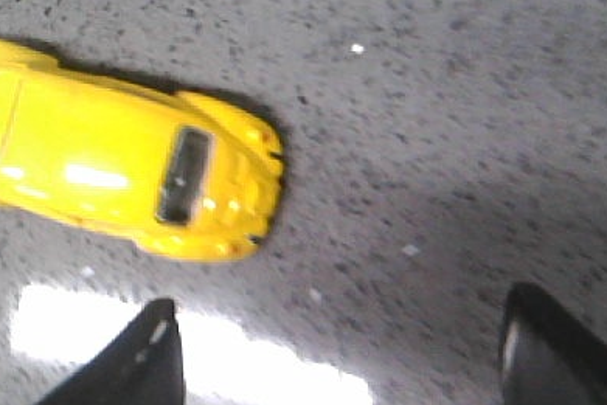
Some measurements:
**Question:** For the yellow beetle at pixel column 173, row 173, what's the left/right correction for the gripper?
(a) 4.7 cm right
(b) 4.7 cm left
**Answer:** b

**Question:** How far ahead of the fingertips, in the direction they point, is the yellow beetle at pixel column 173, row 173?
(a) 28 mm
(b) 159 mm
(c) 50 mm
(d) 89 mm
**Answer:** d

